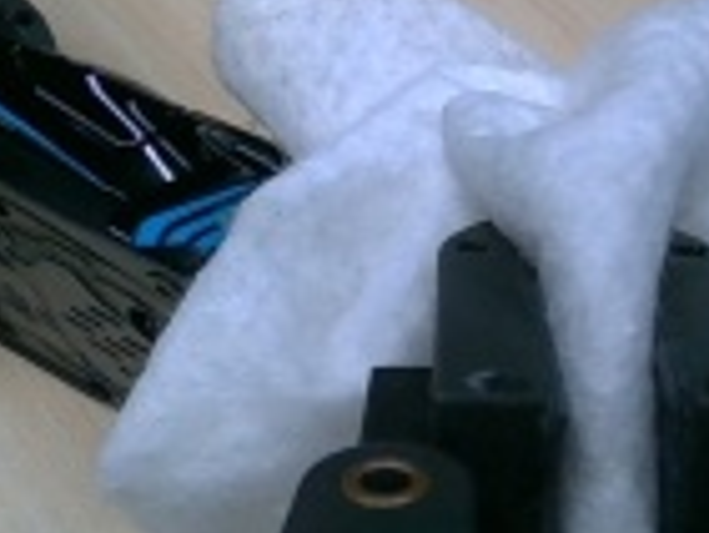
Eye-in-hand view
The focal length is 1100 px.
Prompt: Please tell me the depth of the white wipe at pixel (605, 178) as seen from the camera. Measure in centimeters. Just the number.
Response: 8.9

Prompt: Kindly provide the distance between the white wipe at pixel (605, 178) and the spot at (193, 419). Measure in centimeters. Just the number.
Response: 3.9

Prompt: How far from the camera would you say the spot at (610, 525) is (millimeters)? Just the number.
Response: 80

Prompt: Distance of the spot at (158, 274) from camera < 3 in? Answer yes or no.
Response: no

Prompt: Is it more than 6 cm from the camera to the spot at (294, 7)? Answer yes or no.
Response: yes

